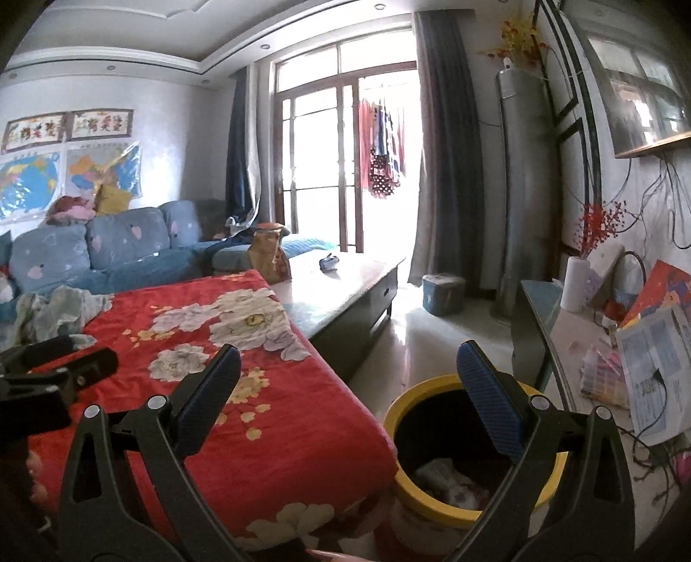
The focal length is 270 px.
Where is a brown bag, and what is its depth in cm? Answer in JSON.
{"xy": [267, 256], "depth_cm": 118.0}
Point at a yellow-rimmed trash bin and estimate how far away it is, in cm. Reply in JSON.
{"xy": [432, 420], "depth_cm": 36.7}
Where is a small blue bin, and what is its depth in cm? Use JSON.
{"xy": [442, 289], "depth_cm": 174.4}
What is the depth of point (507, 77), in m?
1.182
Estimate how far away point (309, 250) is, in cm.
213.8
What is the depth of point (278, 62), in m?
2.432
